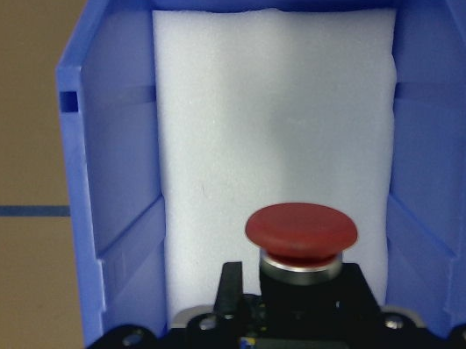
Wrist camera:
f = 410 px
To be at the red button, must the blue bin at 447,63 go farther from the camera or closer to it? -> closer
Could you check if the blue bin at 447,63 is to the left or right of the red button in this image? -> right
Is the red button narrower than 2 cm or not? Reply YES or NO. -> NO
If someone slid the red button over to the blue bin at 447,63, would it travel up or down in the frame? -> up
